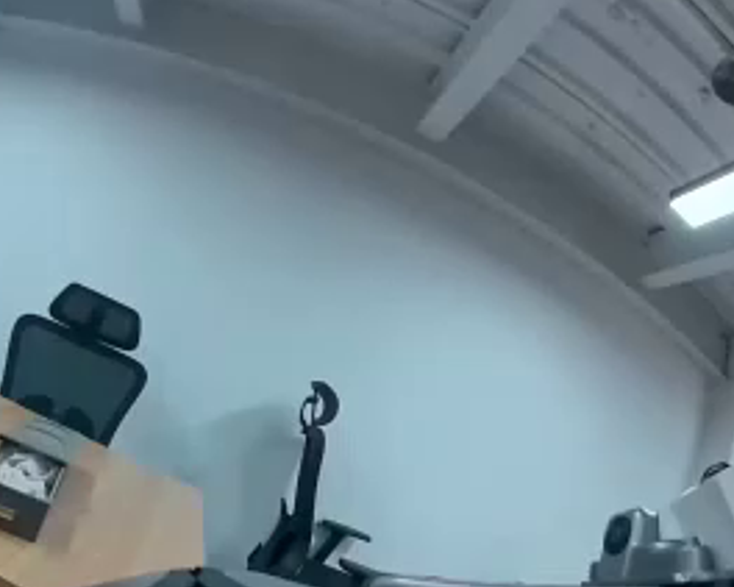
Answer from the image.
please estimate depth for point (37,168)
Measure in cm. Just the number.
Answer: 168.7
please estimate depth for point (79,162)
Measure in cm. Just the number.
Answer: 177.7
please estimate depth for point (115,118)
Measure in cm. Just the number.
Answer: 189.7
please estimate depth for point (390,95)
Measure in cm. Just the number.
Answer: 236.8
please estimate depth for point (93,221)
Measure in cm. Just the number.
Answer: 174.6
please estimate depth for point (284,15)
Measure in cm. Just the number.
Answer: 214.4
